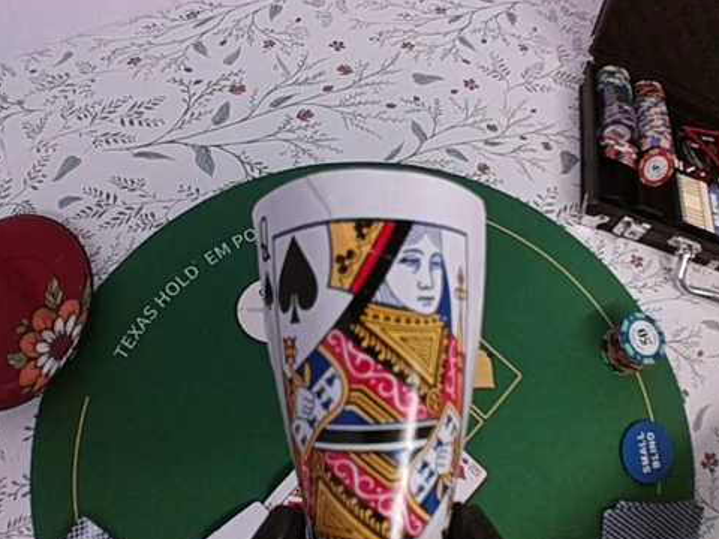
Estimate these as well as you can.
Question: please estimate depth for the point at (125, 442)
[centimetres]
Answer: 29.8 cm

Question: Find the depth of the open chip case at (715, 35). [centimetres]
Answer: 42.4 cm

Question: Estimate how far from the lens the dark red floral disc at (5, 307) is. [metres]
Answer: 0.325 m

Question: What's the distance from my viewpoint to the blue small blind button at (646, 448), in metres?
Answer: 0.318 m

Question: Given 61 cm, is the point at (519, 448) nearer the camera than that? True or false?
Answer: True

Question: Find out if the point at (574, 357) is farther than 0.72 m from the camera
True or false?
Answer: False

